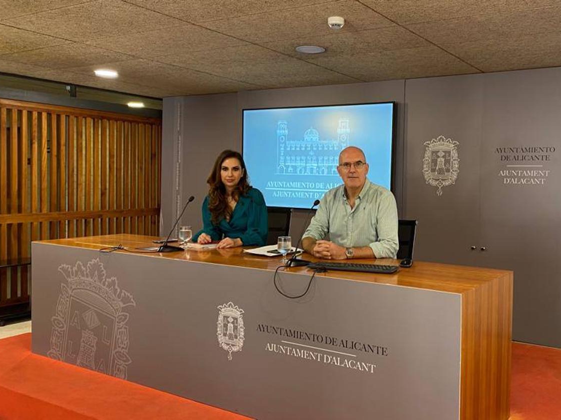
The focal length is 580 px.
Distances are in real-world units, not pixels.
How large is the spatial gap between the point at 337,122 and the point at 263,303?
10.9 ft

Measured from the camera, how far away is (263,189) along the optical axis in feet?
20.8

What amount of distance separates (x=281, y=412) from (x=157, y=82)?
4.12 meters

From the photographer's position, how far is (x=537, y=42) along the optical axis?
3944 mm

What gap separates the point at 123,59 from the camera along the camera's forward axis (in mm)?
4787

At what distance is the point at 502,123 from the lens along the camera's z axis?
5014 millimetres

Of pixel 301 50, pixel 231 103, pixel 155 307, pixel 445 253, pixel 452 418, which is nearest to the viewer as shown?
pixel 452 418

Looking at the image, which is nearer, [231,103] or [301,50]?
[301,50]

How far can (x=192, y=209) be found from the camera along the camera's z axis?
22.6 ft

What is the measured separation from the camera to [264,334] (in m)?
2.82

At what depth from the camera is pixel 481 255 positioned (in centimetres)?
515

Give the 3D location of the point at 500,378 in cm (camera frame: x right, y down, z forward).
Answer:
(105, 80, 274)

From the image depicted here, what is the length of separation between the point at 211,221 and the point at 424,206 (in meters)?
2.30

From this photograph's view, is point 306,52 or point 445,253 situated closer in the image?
point 306,52

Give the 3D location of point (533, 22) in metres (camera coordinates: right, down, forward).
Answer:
(1.53, -1.13, 3.46)

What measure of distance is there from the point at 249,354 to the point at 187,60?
2.79 metres

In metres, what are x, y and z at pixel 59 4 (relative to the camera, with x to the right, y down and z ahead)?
(-1.26, -1.18, 3.31)

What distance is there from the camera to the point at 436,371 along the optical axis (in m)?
2.34

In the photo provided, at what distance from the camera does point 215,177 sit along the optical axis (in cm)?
403

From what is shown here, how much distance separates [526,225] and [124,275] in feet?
11.1

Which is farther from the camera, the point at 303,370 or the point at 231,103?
the point at 231,103

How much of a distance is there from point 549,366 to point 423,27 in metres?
2.44

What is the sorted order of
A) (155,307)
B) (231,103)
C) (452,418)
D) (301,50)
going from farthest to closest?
(231,103) → (301,50) → (155,307) → (452,418)
